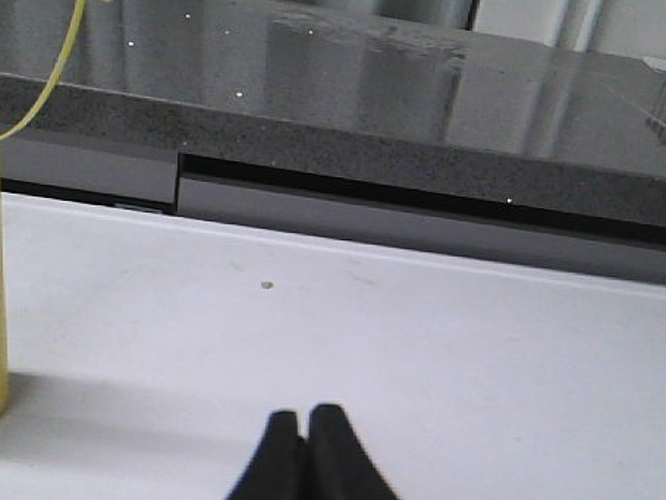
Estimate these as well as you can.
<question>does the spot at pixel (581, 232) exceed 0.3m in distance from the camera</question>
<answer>Yes</answer>
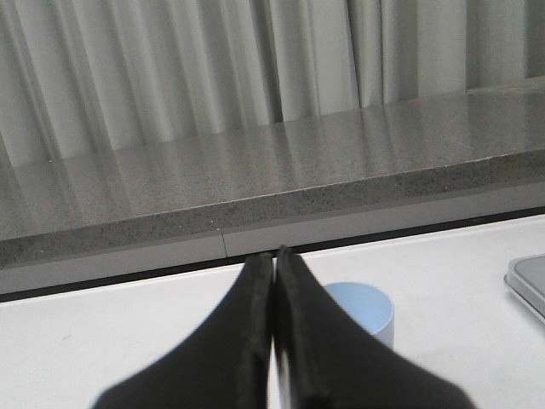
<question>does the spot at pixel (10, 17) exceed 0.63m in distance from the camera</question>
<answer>Yes</answer>
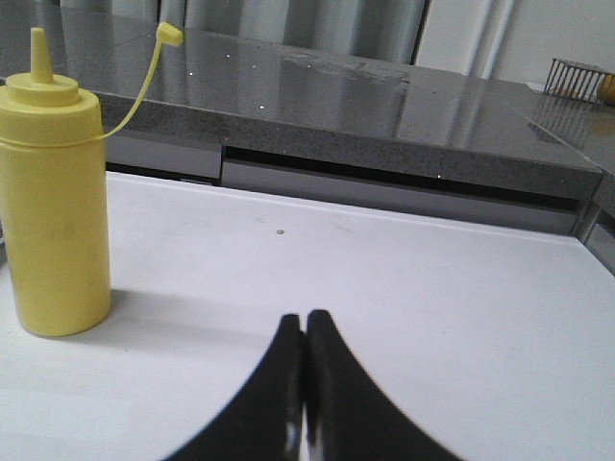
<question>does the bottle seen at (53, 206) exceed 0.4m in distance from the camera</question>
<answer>No</answer>
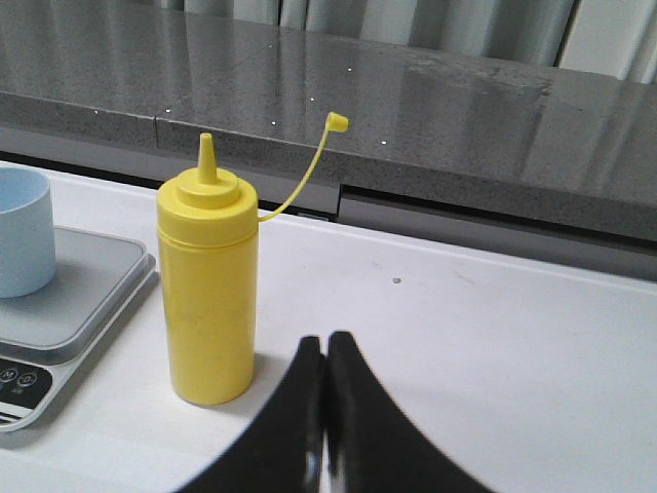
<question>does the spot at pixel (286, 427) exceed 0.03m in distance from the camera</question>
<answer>Yes</answer>
